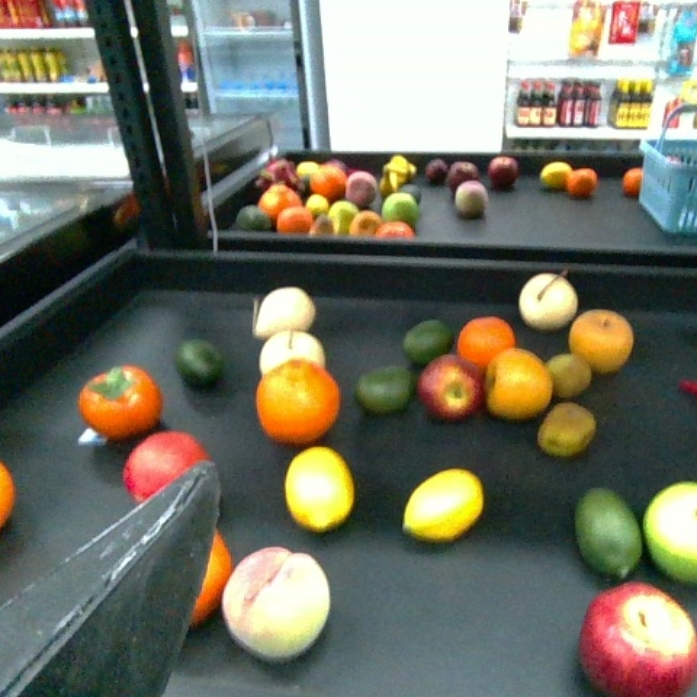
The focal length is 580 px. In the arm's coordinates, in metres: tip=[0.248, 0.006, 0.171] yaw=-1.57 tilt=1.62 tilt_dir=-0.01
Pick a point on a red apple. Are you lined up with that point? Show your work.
Red apple: at (636, 639)
Where the gripper would land if lowered straight down: below the image
Gap right in the image: about 0.140 m
Gap up in the image: about 0.189 m
Image right, in the arm's axes = (cos(yaw), sin(yaw)) = (cos(-1.57), sin(-1.57)) = (0.001, -1.000)
Image up, in the arm's axes = (-sin(yaw), cos(yaw)) = (1.000, 0.001)
Move = gap right * image right + gap up * image up = 0.140 * (0.001, -1.000) + 0.189 * (1.000, 0.001) = (0.189, -0.140) m
Target = tip + move = (0.248, 0.006) + (0.189, -0.140) = (0.437, -0.134) m
Length of the move = sqrt(0.189^2 + (-0.140)^2) = 0.235 m
Lined up (within 0.02 m)? 0.235 >= 0.02, so no
